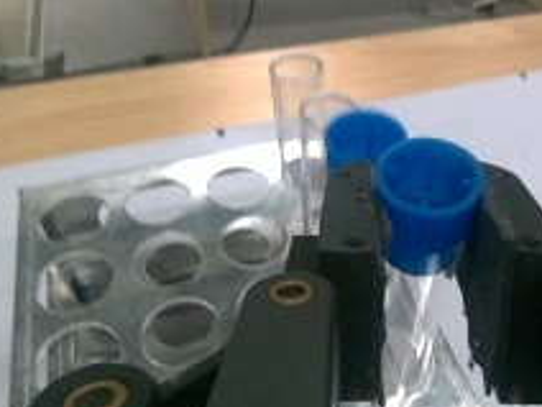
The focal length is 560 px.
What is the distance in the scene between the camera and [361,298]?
80mm

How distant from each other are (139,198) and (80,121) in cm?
20.1

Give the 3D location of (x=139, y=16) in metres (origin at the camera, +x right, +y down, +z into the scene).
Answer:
(-0.397, -0.579, 1.796)

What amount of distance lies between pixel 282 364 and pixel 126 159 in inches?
9.73

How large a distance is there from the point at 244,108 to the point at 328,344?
0.996ft

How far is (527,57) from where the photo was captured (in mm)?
398

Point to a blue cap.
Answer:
(428, 193)

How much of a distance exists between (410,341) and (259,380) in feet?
0.213

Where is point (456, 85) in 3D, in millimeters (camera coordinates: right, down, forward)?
(117, -75, 337)

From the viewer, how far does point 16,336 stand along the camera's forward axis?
0.143m

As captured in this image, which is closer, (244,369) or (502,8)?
(244,369)

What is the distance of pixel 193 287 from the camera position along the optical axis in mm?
149

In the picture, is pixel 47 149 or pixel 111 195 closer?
pixel 111 195

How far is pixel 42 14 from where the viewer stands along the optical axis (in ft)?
5.938

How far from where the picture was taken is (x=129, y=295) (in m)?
0.147

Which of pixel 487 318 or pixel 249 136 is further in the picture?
pixel 249 136

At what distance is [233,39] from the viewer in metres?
1.650

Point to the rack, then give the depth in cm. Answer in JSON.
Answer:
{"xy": [136, 277], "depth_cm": 15.1}

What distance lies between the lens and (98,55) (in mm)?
1639
